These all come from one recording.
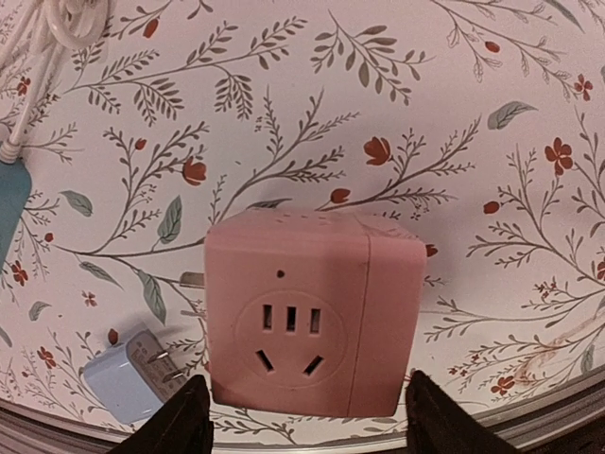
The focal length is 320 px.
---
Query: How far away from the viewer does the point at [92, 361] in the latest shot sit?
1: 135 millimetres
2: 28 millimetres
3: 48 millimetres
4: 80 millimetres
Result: 1
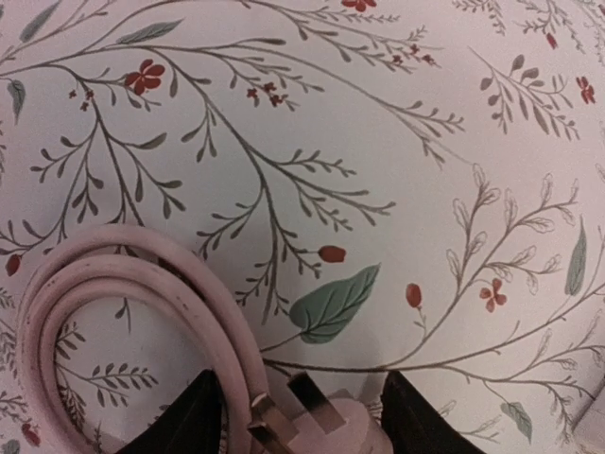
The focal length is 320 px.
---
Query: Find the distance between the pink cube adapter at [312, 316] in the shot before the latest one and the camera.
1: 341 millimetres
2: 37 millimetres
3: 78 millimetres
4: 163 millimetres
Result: 3
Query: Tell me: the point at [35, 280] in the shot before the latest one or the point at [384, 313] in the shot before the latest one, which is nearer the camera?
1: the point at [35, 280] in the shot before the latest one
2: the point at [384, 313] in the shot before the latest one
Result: 2
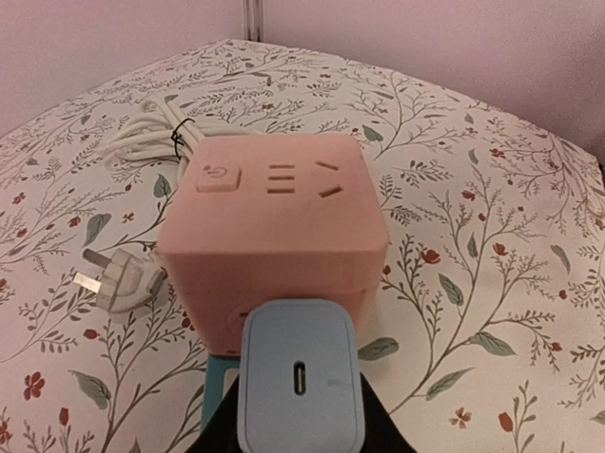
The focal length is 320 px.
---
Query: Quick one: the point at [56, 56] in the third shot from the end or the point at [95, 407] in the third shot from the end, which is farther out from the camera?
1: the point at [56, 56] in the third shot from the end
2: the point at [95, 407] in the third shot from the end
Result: 2
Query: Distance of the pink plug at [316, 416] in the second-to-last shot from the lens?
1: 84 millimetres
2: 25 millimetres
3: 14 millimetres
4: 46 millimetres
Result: 1
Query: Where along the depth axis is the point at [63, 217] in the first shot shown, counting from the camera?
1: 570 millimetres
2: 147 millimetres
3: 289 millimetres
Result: 2
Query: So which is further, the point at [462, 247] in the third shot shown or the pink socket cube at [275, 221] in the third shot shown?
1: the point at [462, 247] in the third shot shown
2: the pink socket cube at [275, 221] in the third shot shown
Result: 1
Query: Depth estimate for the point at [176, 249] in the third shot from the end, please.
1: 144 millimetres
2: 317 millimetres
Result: 1
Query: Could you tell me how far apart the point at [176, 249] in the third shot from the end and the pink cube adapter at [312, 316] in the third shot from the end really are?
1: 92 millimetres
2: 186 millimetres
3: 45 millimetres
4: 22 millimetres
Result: 1
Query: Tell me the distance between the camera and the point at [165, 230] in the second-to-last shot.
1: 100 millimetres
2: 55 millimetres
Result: 1
